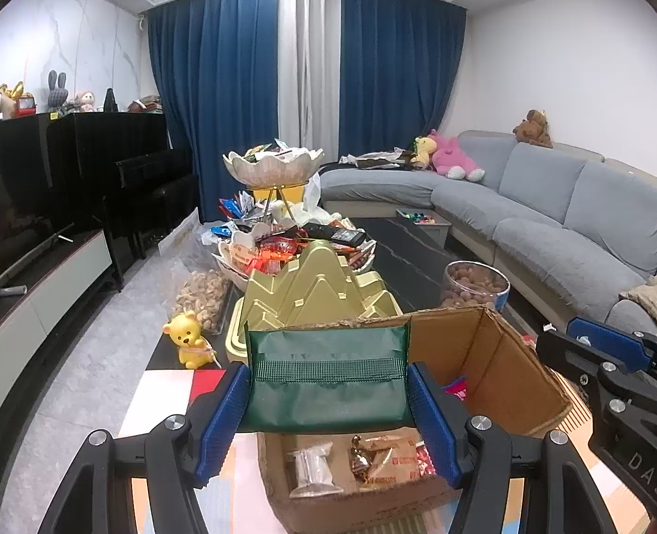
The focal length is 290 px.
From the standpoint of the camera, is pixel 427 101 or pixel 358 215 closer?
pixel 358 215

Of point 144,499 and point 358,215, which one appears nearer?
point 144,499

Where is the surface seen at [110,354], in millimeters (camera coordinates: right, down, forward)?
(-933, 350, 922)

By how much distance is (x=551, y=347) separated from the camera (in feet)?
0.346

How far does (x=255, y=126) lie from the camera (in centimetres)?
222.9

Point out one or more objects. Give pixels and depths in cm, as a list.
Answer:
- gold mountain-shaped tray [317, 288]: 28.8 cm
- open cardboard box [494, 363]: 25.4 cm
- dark green snack packet [326, 377]: 11.0 cm
- two-tier shell dish [275, 167]: 46.3 cm

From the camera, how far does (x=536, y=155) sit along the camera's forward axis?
1.497m

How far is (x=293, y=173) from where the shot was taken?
48.4 centimetres

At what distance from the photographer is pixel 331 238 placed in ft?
1.731

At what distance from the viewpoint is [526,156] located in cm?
158.3

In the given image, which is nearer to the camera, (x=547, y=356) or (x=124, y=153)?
(x=547, y=356)

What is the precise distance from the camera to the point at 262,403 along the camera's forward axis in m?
0.104

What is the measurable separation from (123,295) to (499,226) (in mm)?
2016

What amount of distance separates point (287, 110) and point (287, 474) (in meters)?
2.569

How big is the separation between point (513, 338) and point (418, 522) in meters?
0.208

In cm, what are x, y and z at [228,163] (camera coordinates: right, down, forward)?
(-18.2, -19.2, 48.1)

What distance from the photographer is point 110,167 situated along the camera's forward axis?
114.6 cm

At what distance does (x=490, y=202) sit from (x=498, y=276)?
1266 millimetres
